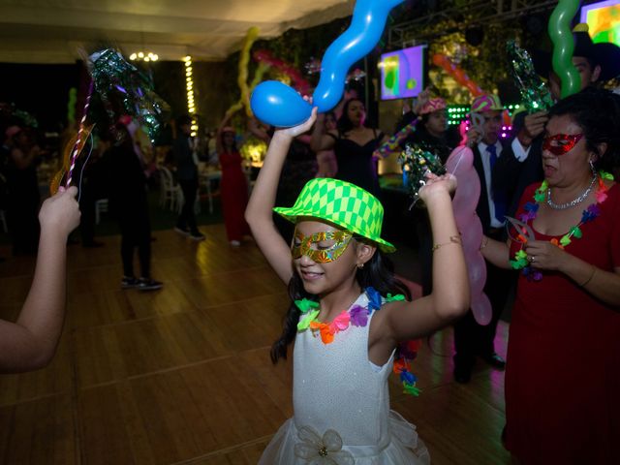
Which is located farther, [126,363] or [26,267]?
[26,267]

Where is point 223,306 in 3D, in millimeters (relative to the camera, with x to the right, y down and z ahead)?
(-824, 704, 4480)

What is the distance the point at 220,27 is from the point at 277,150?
7528 mm

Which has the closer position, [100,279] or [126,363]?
[126,363]

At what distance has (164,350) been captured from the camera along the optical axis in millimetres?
3619

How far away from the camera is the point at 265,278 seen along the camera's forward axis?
528 cm

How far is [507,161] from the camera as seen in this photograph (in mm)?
2457

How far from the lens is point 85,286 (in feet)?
16.9

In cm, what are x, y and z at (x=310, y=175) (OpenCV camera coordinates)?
(0, -57, 478)

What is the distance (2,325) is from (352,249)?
0.91 m

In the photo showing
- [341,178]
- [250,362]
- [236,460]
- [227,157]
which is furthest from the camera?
[227,157]

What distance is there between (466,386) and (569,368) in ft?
4.76

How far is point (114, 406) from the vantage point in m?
2.89

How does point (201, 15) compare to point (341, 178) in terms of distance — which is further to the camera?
point (201, 15)

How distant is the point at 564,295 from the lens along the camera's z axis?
5.51 feet

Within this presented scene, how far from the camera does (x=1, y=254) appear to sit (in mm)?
6680

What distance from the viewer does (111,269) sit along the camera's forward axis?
19.0 feet

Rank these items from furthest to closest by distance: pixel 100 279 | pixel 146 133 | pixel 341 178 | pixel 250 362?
pixel 100 279 → pixel 341 178 → pixel 250 362 → pixel 146 133

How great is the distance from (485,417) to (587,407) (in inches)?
44.2

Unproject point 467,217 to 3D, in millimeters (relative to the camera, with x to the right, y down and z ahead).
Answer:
(621, -59, 1860)

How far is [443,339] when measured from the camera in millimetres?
3686

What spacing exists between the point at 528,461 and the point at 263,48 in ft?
36.6

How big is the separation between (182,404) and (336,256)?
201 centimetres
